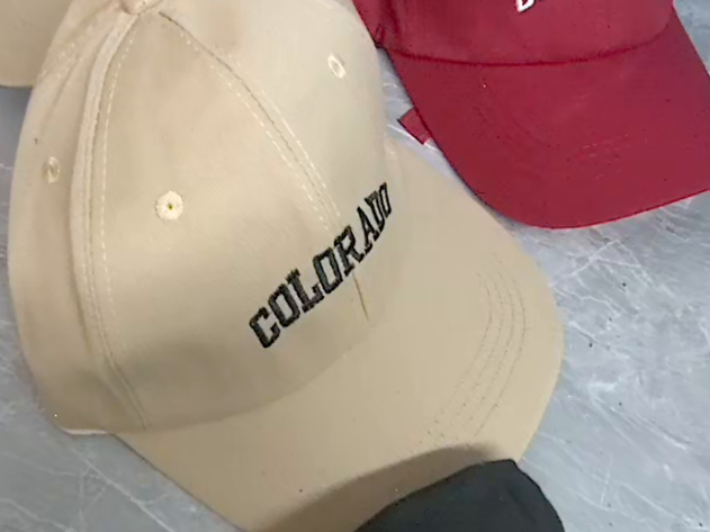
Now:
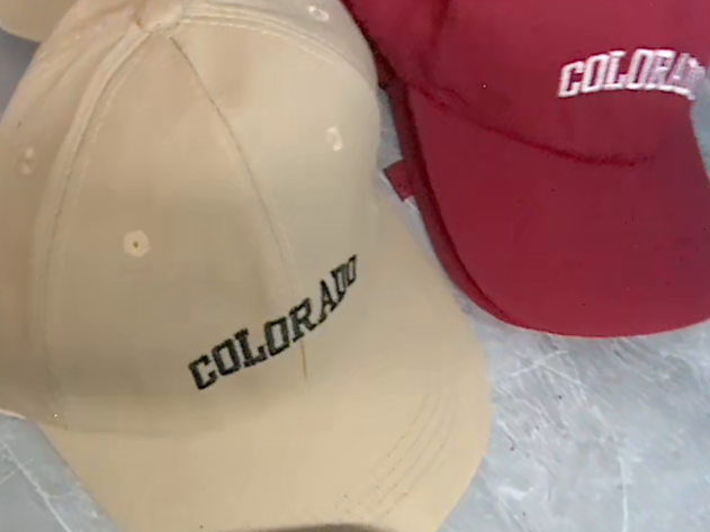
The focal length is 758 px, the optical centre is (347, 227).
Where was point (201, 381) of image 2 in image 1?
[265, 338]
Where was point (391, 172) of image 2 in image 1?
[402, 122]
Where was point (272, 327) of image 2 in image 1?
[321, 262]
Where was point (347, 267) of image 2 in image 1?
[379, 195]
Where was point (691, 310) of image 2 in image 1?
out of view
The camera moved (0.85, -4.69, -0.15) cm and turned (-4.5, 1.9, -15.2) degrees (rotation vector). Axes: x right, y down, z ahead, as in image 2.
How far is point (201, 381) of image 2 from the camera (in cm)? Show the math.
In image 1: (265, 338)
Lens distortion: small, but non-square pixels can throw off triangulation
Depth ~ 27.8 cm
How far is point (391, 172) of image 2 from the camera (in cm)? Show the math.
In image 1: (402, 122)
Lens distortion: small, but non-square pixels can throw off triangulation
Depth ~ 37.9 cm
